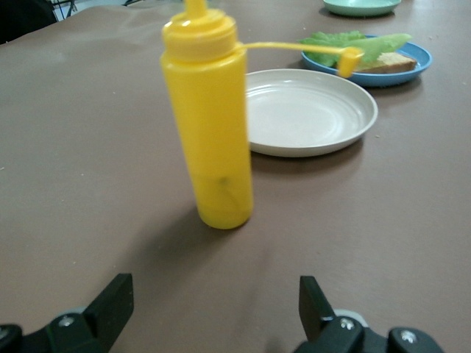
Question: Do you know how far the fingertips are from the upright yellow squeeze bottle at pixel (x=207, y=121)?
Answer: The upright yellow squeeze bottle at pixel (x=207, y=121) is 9 centimetres away.

